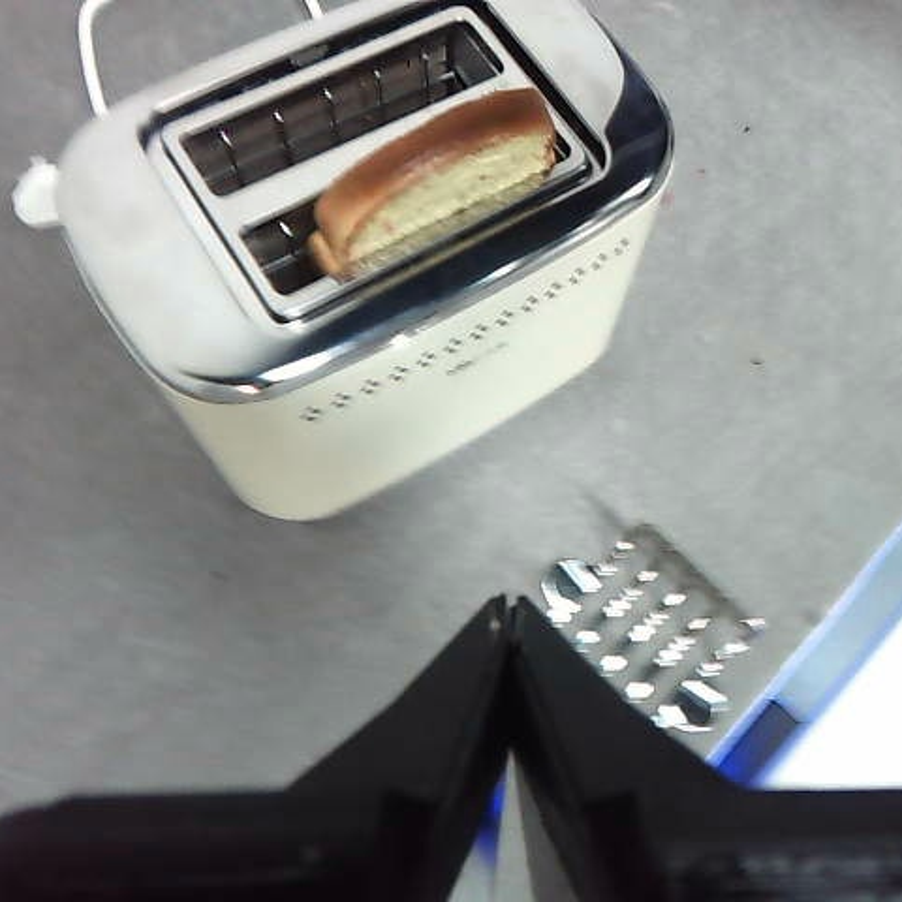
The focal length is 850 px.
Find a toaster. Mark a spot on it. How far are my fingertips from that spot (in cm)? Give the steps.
Where the fingertips would meet: pixel (515, 657), depth ~ 12.3 cm
Toaster: pixel (320, 386), depth ~ 32.8 cm
Forward = object depth - fingertip depth = 32.8 - 12.3 = 20.5 cm
Right of the fingertips ~ -7.3 cm
Down from the fingertips ~ -5.5 cm
Distance = sqrt(forward**2 + right**2 + down**2) = sqrt(20.5**2 + (-7.3)**2 + (-5.5)**2) = 22.4 cm
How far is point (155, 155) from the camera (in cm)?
34.5
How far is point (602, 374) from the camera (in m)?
0.527
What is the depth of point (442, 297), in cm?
33.3
